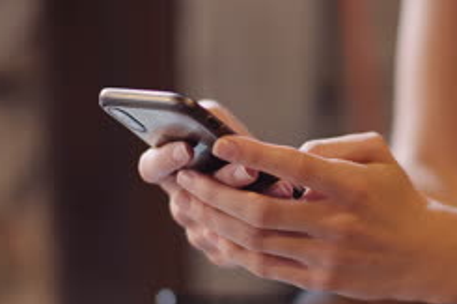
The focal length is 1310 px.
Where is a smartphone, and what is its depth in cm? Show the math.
Location: (176, 125)
Edges: (103, 90), (303, 193)
Apparent size = √((303 − 103)² + (193 − 90)²) = 225 px
Physical size ≈ 13.0 cm
Depth = focal length × physical size ÷ apparent size = 1310 × 13.0 ÷ 225 = 75.7 cm
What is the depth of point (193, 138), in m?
0.773
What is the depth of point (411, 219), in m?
0.825
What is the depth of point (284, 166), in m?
0.758
